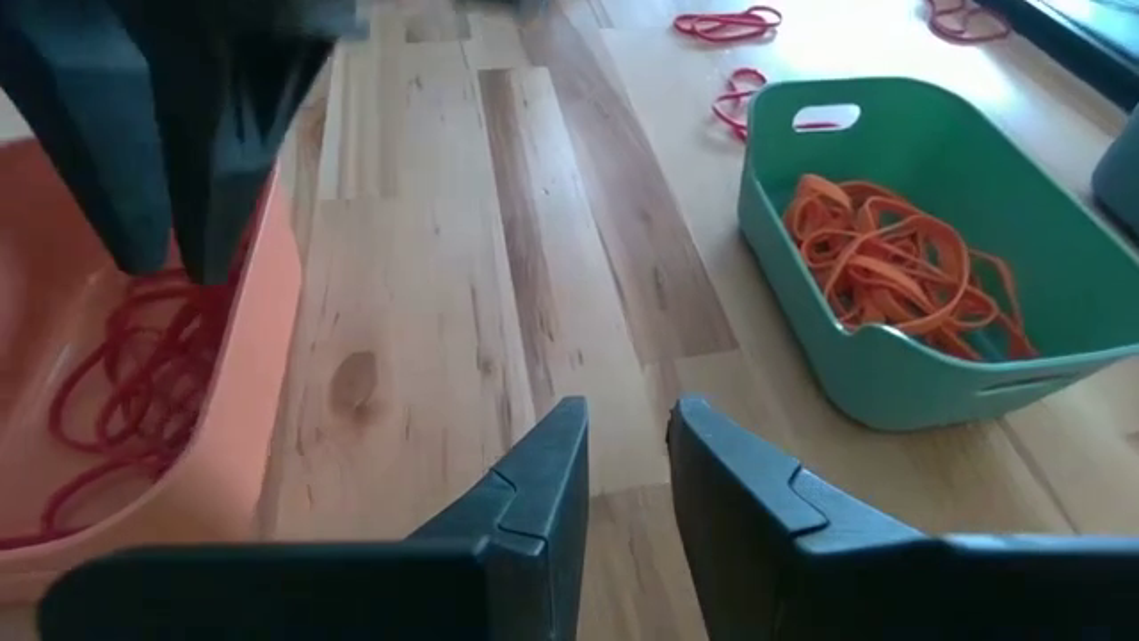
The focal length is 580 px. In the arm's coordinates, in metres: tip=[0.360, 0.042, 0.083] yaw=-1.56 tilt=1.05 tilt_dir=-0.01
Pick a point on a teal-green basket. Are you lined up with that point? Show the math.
Teal-green basket: pixel (1050, 267)
Spot straight below the gripper: (604, 570)
Error right in the image ≈ 0.170 m
Error up in the image ≈ 0.101 m
Image right, in the arm's axes = (cos(yaw), sin(yaw)) = (cos(-1.56), sin(-1.56)) = (0.011, -1.000)
Image up, in the arm's axes = (-sin(yaw), cos(yaw)) = (1.000, 0.011)
Move = error right × image right + error up × image up = 0.170 × (0.011, -1.000) + 0.101 × (1.000, 0.011) = (0.103, -0.169) m
Goal = tip + move = (0.360, 0.042) + (0.103, -0.169) = (0.463, -0.127) m
Distance to move = √(0.103² + (-0.169)²) = 0.198 m
Lined up (within 0.02 m)? 0.198 ≥ 0.02, so no
